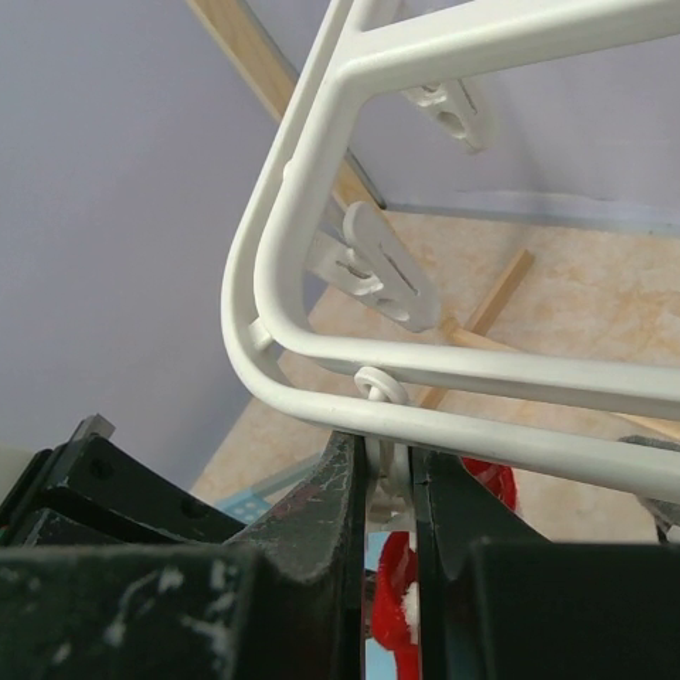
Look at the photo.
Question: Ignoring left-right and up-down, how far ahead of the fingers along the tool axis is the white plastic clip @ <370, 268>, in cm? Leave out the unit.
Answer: 5.7

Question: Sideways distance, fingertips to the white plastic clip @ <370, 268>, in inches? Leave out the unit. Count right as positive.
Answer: -0.4

